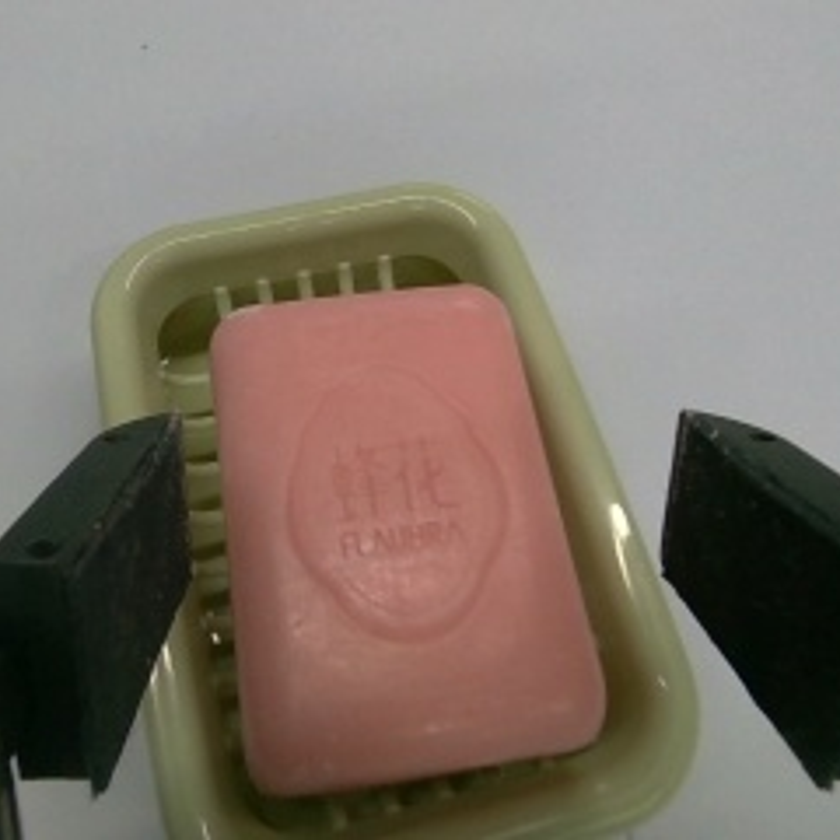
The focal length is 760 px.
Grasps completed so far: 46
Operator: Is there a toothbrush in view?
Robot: No, there is no toothbrush in view.
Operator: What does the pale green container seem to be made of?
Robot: It seems to be made of glossy plastic.
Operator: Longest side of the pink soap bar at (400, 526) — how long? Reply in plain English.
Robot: In real life, the pink soap bar at (400, 526) is about 0.076 m long.
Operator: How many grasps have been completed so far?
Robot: So far, 46 grasps have been completed.
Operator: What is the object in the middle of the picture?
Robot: A pink bar of soap
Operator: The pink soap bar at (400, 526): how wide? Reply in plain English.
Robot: The true width of the pink soap bar at (400, 526) is 0.052 m.
